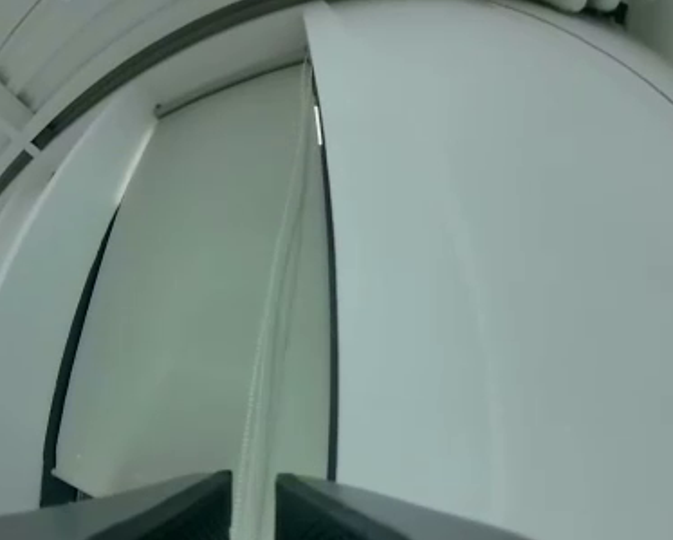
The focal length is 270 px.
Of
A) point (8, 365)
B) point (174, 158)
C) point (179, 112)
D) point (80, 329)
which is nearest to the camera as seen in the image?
point (8, 365)

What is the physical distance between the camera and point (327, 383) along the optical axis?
1.335 ft

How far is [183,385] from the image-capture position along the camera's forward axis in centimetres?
42.2

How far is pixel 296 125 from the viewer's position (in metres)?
0.778

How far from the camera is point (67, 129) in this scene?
3.471 ft

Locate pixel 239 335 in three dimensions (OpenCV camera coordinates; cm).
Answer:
(-17.7, 11.6, 46.5)

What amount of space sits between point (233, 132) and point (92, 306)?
693mm

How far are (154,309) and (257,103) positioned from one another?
0.794 metres

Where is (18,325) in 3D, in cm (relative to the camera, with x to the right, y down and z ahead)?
(-76.5, 8.5, 37.1)

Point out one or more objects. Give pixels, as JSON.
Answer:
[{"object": "bead cord", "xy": [260, 327]}]

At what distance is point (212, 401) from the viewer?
400 millimetres

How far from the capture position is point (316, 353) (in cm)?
43.7

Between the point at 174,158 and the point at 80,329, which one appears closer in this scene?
the point at 80,329

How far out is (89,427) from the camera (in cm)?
38.4

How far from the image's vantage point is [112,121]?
0.811 metres

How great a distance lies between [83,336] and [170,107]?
1.111 m

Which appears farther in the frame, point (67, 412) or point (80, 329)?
point (80, 329)

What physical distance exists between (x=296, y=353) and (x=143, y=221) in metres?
0.640
